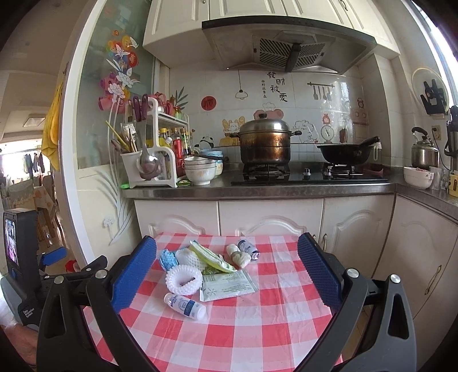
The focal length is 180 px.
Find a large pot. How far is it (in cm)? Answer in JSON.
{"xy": [264, 138], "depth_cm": 73.8}
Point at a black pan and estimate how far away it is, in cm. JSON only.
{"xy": [336, 154], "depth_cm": 71.3}
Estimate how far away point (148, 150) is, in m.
0.66
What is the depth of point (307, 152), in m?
1.05
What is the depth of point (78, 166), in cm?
49.8
